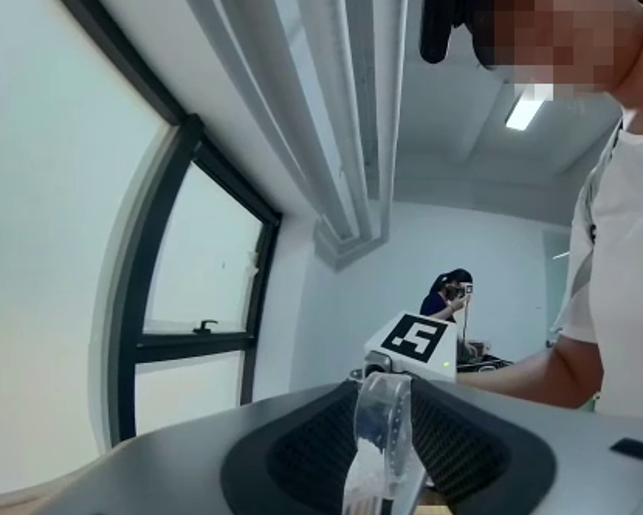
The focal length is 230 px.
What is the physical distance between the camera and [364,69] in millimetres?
1698

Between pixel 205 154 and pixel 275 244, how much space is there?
82.2 cm

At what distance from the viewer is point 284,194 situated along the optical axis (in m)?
1.434

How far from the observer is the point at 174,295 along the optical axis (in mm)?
988

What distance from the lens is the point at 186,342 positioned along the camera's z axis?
0.984 m

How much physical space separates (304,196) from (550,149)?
3.087 m

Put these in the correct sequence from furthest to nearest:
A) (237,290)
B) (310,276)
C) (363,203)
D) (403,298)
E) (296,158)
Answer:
(403,298) > (363,203) > (310,276) > (237,290) > (296,158)

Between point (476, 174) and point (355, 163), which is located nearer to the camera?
point (355, 163)

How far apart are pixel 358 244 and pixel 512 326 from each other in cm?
191.5

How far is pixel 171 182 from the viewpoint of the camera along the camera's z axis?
2.734ft

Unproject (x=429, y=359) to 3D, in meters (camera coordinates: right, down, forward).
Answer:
(0.090, 0.088, 0.175)

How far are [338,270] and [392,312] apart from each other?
2.415 ft

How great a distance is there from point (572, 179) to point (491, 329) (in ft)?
8.358

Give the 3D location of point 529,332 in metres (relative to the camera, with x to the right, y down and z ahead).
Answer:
(2.144, 0.810, 1.774)

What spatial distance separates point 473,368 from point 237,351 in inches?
59.88

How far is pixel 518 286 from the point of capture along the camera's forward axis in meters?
1.940

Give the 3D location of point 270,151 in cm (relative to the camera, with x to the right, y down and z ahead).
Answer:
(-24.2, -47.4, 102.8)

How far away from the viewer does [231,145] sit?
3.383 feet

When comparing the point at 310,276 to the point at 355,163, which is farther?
the point at 310,276

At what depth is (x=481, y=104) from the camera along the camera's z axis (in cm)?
170.4

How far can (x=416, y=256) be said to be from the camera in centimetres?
235.5

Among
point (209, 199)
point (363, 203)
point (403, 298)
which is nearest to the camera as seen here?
point (209, 199)

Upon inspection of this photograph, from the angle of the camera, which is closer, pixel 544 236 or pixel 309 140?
pixel 309 140
